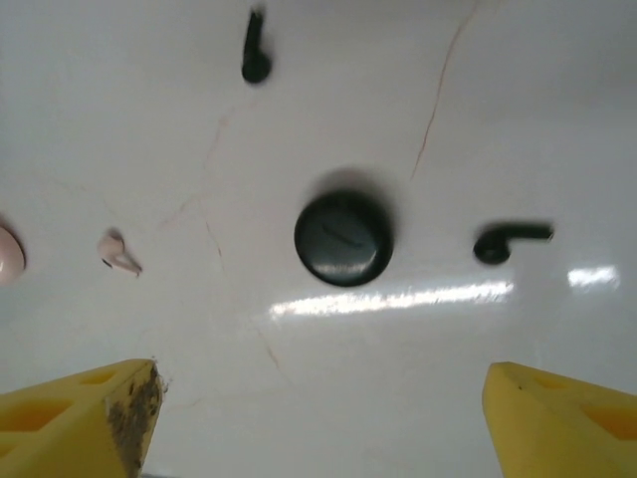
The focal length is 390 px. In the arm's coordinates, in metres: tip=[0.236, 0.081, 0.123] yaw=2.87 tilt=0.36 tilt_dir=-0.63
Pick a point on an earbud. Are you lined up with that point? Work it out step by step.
Earbud: at (111, 249)
Spot straight below the gripper: (392, 243)
Gap right in the image ≈ -0.185 m
Gap up in the image ≈ -0.030 m
Image right, in the arm's axes = (cos(yaw), sin(yaw)) = (cos(2.87), sin(2.87)) = (-0.963, 0.268)
Image up, in the arm's axes = (-sin(yaw), cos(yaw)) = (-0.268, -0.963)
Move = gap right × image right + gap up × image up = -0.185 × (-0.963, 0.268) + (-0.030) × (-0.268, -0.963) = (0.186, -0.021) m
Target = tip + move = (0.236, 0.081) + (0.186, -0.021) = (0.422, 0.060) m
Distance to move = √(0.186² + (-0.021)²) = 0.187 m
Lined up (within 0.02 m)? 0.187 ≥ 0.02, so no
